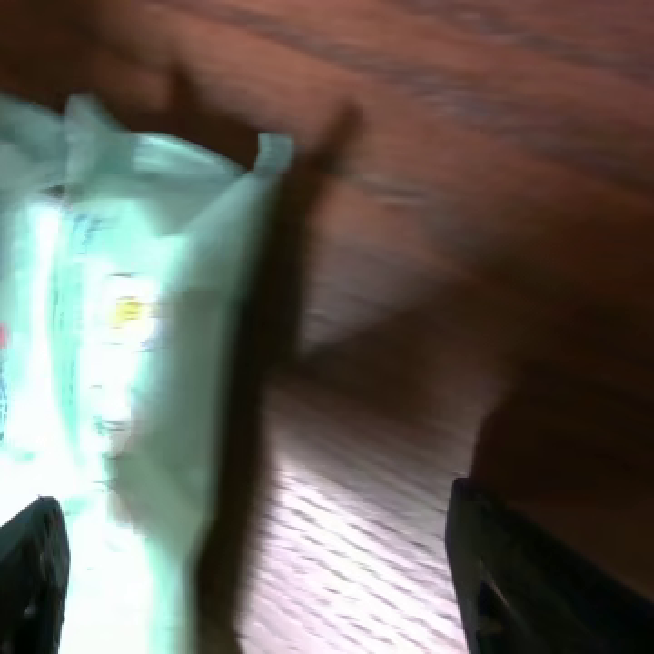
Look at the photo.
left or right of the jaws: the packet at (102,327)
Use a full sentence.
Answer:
Compared with the jaws, the packet at (102,327) is off to the left.
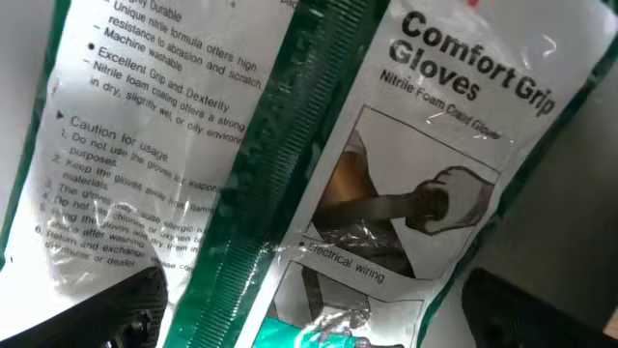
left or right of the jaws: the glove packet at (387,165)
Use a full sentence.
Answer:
Compared with the jaws, the glove packet at (387,165) is off to the right.
